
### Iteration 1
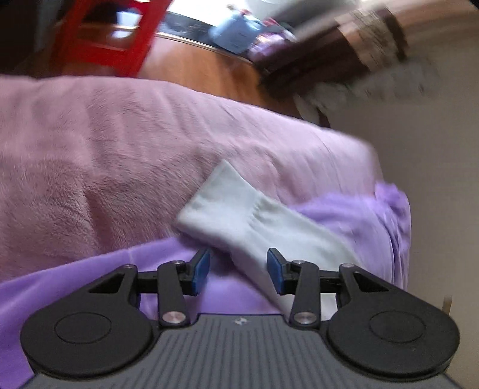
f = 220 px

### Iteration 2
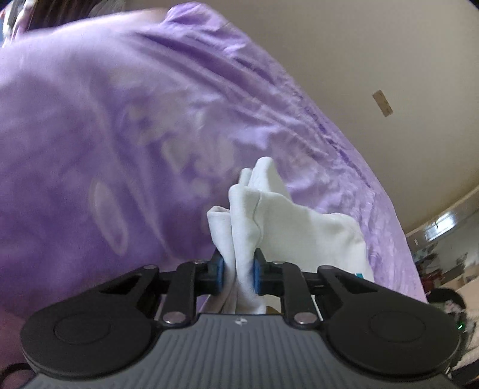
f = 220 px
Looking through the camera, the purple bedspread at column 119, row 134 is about 13.1 cm away.
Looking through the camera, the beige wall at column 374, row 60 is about 116.0 cm away.
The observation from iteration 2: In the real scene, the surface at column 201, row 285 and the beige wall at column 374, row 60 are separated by 179.8 cm, point to point.
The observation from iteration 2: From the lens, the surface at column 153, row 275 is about 8.4 cm away.
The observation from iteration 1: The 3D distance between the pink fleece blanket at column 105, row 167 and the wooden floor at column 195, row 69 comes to 87.5 cm.
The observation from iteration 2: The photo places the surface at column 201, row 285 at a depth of 9.3 cm.
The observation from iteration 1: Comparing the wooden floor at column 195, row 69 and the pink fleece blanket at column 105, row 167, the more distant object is the wooden floor.
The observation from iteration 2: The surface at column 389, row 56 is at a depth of 110.0 cm.
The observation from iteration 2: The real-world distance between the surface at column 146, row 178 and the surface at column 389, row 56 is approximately 183.1 cm.
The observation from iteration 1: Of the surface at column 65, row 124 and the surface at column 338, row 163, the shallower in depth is the surface at column 65, row 124.
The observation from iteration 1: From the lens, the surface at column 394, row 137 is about 135.7 cm away.
